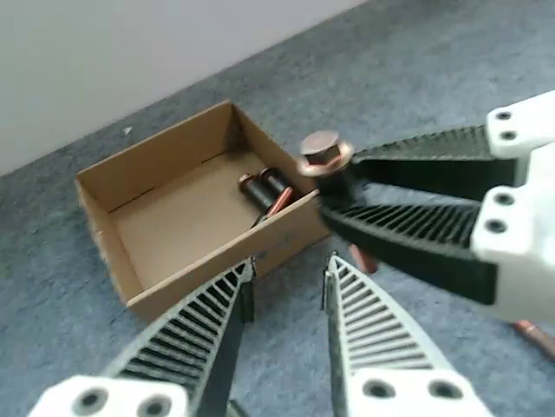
The wrists @ x=264, y=186 sit 13.1 inches from the camera.
The estimated depth of the held bolt @ x=325, y=156 from the camera is 5.6 inches.
A straight line from the held bolt @ x=325, y=156 to the wrists @ x=264, y=186 would be 7.6 inches long.
The photo places the spot at x=551, y=147 at a depth of 4.6 inches.
